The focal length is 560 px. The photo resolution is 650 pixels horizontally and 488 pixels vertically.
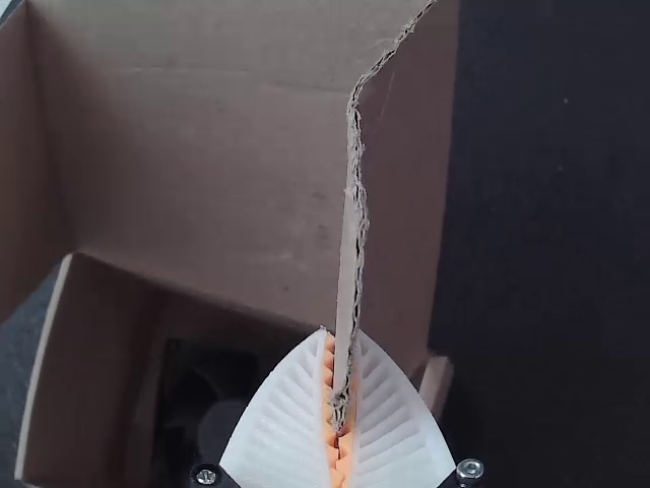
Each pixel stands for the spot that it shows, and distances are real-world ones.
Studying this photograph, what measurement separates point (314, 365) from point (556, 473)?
17.4 centimetres

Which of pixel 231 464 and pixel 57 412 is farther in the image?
pixel 57 412

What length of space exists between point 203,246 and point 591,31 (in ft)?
0.894

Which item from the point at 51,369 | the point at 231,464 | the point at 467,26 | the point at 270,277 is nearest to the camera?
the point at 231,464

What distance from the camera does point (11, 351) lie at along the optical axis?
34.1 cm

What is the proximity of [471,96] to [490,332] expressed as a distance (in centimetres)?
13.6

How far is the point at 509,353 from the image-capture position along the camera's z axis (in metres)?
0.260

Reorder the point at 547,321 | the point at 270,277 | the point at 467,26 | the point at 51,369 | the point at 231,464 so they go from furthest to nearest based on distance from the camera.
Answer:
the point at 467,26
the point at 547,321
the point at 51,369
the point at 270,277
the point at 231,464

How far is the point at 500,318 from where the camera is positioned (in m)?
0.266

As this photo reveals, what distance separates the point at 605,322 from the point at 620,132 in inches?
4.36

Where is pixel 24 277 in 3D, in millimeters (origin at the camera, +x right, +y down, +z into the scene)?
(-135, 9, 210)

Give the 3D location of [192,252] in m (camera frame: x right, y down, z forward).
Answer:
(-0.055, -0.001, 0.216)

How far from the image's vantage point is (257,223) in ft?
0.659

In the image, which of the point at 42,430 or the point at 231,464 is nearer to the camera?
the point at 231,464

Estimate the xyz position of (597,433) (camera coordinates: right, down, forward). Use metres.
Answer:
(0.132, 0.089, 0.236)

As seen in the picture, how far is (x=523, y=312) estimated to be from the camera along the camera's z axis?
264 millimetres

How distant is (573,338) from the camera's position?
25.4 centimetres

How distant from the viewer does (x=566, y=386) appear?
0.248m

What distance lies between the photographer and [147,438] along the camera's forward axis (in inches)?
11.56

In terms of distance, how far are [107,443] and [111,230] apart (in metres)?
0.132

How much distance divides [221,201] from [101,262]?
95 mm

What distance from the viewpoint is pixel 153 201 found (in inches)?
8.35

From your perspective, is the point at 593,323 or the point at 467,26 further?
the point at 467,26
